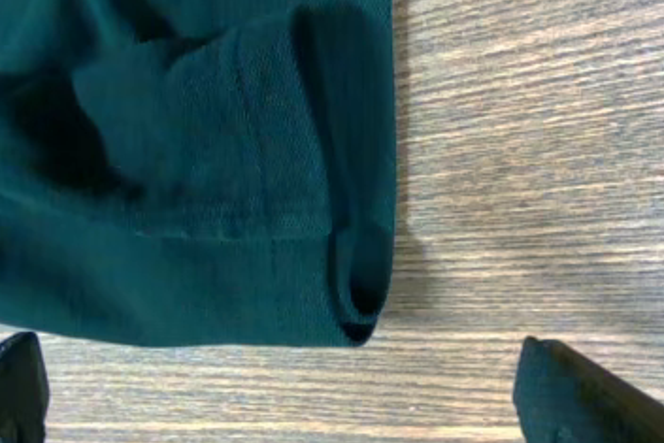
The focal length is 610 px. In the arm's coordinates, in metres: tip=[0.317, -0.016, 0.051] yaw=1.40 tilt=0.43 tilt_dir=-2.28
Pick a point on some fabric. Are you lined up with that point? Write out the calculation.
Fabric: at (48, 74)
Where the gripper would land: (386, 236)
Offset right in the image ~ -0.101 m
Offset up in the image ~ 0.035 m
Image right, in the arm's axes = (cos(yaw), sin(yaw)) = (cos(1.40), sin(1.40)) = (0.170, 0.985)
Image up, in the arm's axes = (-sin(yaw), cos(yaw)) = (-0.985, 0.170)
Move = offset right * image right + offset up * image up = -0.101 * (0.170, 0.985) + 0.035 * (-0.985, 0.170) = (-0.052, -0.094) m
Target = tip + move = (0.317, -0.016) + (-0.052, -0.094) = (0.265, -0.110) m
Length of the move = sqrt((-0.052)**2 + (-0.094)**2) = 0.107 m
Lined up (within 0.02 m)? 0.107 >= 0.02, so no
